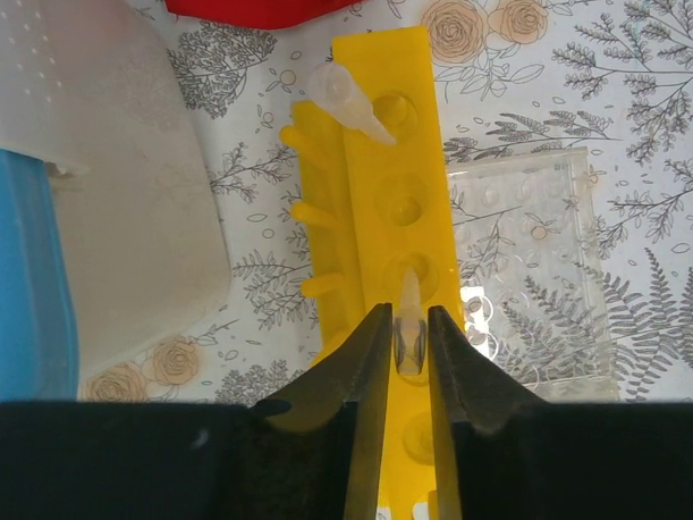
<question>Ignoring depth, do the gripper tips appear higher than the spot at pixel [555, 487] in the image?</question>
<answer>Yes</answer>
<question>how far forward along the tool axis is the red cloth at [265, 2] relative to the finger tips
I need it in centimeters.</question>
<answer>~18.4 centimeters</answer>
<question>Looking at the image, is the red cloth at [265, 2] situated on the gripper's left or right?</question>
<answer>Left</answer>
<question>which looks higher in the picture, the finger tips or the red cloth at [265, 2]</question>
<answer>The red cloth at [265, 2]</answer>
